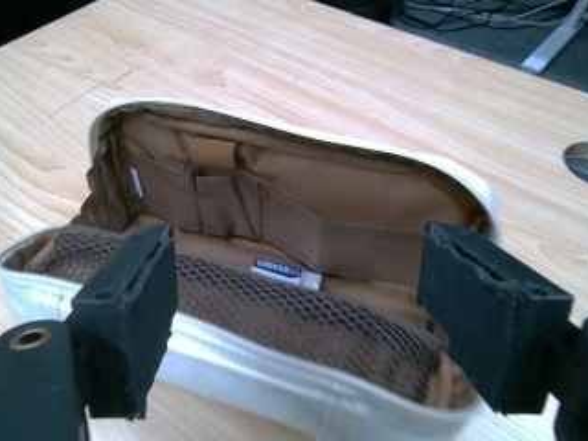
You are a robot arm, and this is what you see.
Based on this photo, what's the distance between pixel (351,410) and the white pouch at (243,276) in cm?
Roughly 7.6 cm
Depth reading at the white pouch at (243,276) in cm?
Roughly 18.7 cm
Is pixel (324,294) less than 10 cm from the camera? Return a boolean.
False
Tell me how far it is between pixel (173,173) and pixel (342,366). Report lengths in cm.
Roughly 13.5 cm
